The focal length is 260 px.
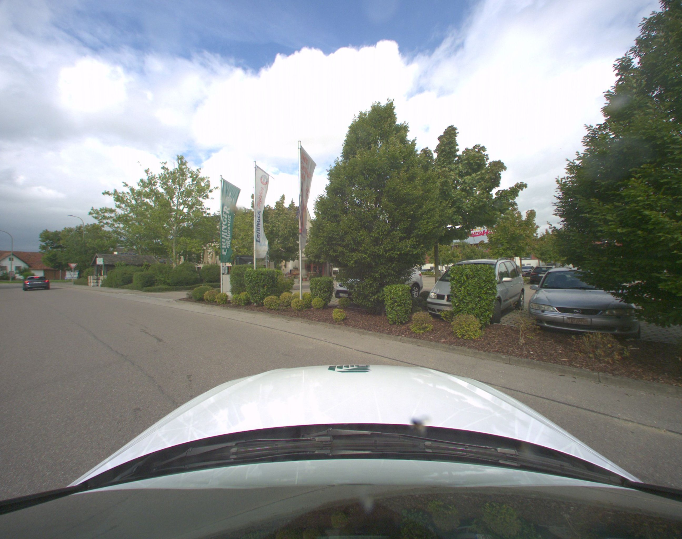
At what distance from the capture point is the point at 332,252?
6545mm

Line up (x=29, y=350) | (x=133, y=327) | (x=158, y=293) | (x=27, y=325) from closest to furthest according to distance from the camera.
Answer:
(x=29, y=350) < (x=133, y=327) < (x=27, y=325) < (x=158, y=293)

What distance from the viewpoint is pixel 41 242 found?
45503mm

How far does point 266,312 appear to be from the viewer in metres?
9.34

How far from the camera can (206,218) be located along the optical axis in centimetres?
3082

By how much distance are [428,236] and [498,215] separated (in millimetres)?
4908

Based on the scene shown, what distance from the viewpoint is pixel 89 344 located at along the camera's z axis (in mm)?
5801

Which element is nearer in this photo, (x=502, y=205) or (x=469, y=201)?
(x=469, y=201)

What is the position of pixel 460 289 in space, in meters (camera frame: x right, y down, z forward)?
(2.55, 0.48, 5.68)

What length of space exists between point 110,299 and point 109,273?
40.4 feet

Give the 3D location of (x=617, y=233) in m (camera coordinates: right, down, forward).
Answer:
(3.35, -0.42, 3.14)

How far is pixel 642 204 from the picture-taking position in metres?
2.87

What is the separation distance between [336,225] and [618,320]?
5.93m

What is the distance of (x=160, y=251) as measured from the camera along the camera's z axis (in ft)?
128

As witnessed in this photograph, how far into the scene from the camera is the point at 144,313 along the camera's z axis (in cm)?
1023

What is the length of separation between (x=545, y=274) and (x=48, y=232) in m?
71.1

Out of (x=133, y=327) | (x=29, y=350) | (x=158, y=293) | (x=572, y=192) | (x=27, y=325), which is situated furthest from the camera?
(x=158, y=293)

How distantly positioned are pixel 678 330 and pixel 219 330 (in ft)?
28.5

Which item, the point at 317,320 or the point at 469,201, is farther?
the point at 469,201

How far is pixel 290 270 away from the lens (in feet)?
144

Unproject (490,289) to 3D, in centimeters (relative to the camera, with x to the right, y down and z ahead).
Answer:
(311, 47, 550)

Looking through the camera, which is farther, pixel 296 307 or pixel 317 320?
pixel 296 307

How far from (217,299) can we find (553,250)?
12.1 metres
